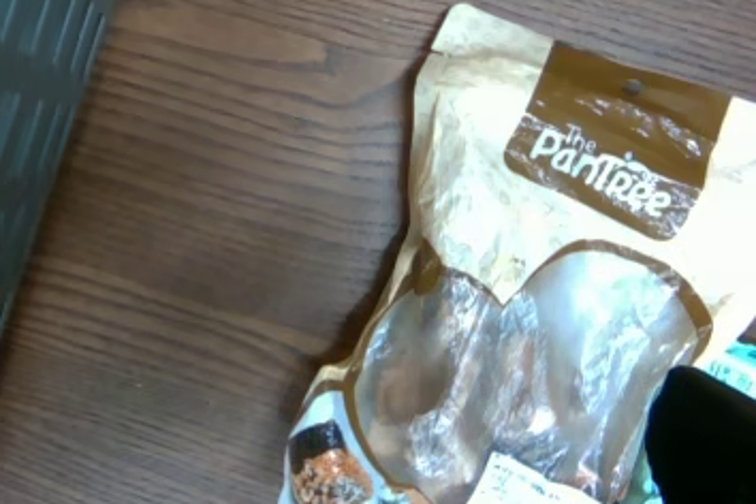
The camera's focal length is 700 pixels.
> If someone slid the snack pouch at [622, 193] farther out on the gripper's same side, would it move right or left as seen by the camera?
Right.
> In a horizontally flipped print of this photo, which half, right or left, should you tell a friend to check for the snack pouch?
Left.
